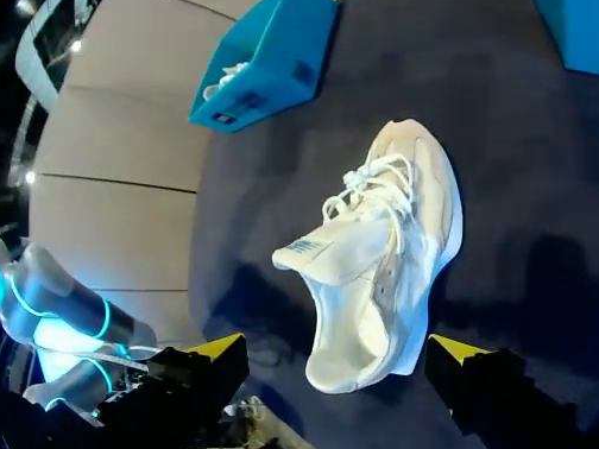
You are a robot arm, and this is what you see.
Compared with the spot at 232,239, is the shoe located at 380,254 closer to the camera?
Yes
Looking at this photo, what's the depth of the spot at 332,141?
Roughly 38 centimetres.
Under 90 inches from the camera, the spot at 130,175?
Yes
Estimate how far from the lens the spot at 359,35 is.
Approximately 36 centimetres.
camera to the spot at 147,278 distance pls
Close to 166 centimetres.
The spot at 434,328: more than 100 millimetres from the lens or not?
Yes
